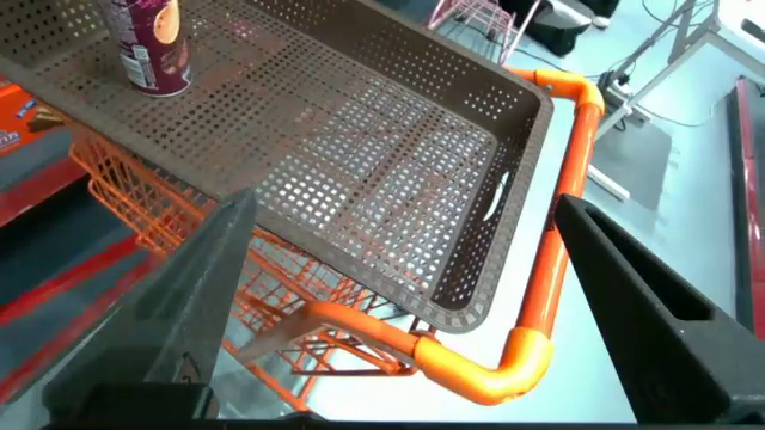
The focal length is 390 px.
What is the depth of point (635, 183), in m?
1.635
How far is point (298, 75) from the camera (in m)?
0.502
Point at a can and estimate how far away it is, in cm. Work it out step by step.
Location: (141, 19)
Endpoints: (120, 51), (182, 36)
Apparent size = √((182 − 120)² + (51 − 36)²) = 64 px
True size ≈ 6.1 cm
Distance = focal length × true size ÷ apparent size = 390 × 6.1 ÷ 64 = 37.2 cm
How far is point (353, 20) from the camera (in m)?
0.508
